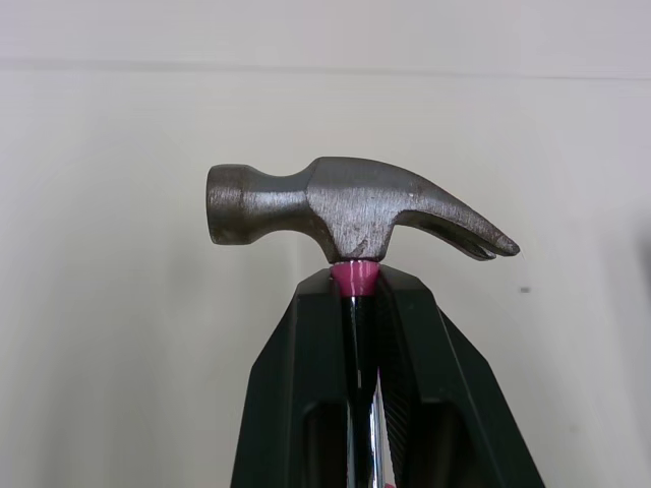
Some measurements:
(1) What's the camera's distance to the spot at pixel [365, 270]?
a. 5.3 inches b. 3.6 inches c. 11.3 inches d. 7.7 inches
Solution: b
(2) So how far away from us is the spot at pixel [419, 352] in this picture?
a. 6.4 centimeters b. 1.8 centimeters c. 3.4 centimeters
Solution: a
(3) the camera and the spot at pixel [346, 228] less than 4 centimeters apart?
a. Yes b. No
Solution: b
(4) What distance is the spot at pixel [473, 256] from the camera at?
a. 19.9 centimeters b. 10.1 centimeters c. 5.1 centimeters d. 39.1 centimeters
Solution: b
